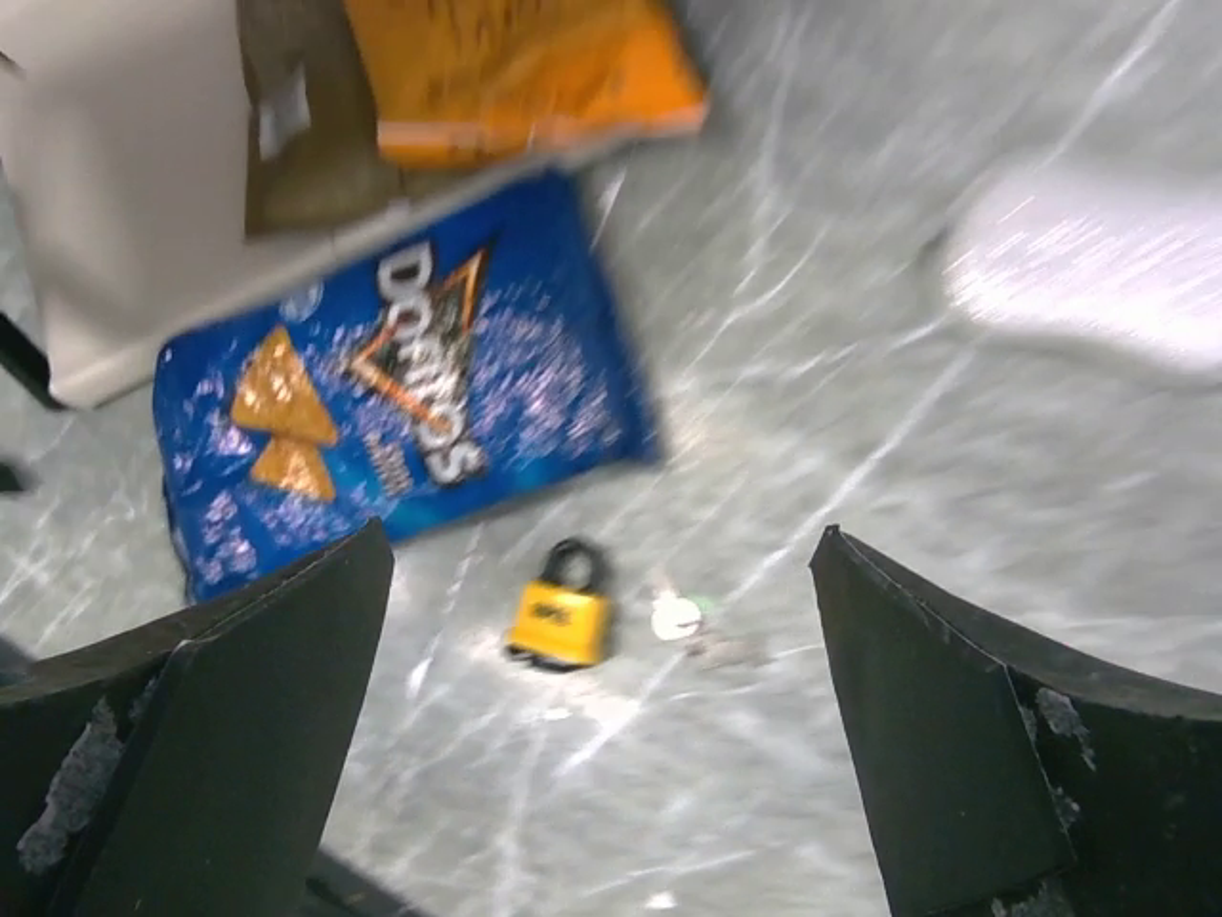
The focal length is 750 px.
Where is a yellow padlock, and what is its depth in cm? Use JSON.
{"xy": [562, 629], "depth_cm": 38.4}
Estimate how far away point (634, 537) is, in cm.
41.0
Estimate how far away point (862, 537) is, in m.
0.380
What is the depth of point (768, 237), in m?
0.412
